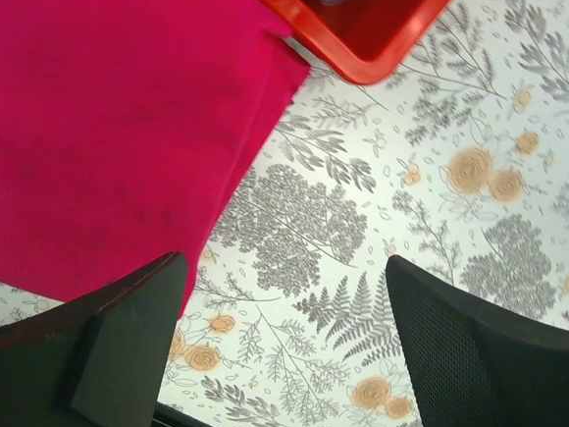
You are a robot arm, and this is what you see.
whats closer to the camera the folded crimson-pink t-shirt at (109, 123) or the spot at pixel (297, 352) The folded crimson-pink t-shirt at (109, 123), it seems.
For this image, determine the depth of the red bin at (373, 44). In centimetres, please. Looks like 21.6 cm.
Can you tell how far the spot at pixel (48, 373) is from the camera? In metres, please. The spot at pixel (48, 373) sits about 0.066 m away.
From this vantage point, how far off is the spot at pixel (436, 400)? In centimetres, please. 9.9 cm, roughly.
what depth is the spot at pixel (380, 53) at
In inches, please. About 8.1 in.
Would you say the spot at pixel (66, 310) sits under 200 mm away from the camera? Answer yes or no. yes
